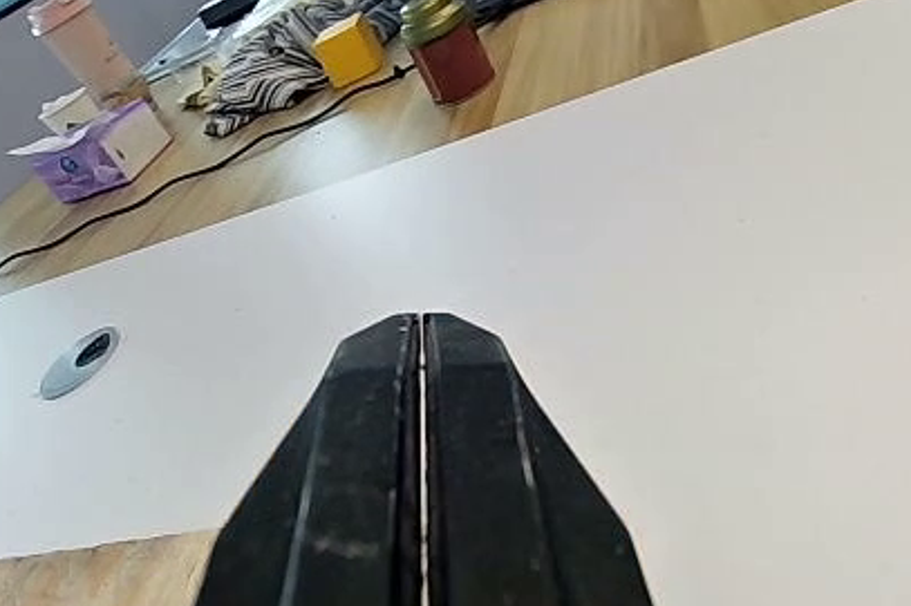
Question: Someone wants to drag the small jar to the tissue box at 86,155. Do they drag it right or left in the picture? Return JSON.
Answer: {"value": "left"}

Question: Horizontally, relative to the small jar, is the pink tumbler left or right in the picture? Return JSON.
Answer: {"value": "left"}

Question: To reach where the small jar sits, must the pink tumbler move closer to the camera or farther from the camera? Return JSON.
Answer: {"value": "closer"}

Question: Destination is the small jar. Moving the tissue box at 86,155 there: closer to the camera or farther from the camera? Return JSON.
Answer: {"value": "closer"}

